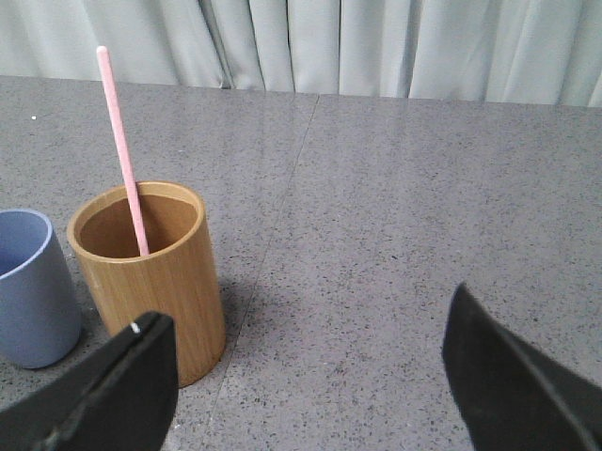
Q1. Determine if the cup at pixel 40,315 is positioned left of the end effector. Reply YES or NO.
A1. YES.

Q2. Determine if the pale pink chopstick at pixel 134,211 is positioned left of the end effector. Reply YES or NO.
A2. YES.

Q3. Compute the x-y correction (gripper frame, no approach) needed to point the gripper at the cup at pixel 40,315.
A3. The sideways and vertical offset from the gripper's axis to the cup at pixel 40,315 is 181 mm to the left and 107 mm down.

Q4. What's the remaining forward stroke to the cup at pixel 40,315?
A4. Approximately 177 mm.

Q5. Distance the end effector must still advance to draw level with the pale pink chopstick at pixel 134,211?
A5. Roughly 190 mm ahead of the tips.

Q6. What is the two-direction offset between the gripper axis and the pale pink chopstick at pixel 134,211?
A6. Move the gripper 112 mm to the left and 35 mm down.

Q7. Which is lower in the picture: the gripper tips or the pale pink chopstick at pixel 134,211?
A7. In the picture, the gripper tips appear lower than the pale pink chopstick at pixel 134,211.

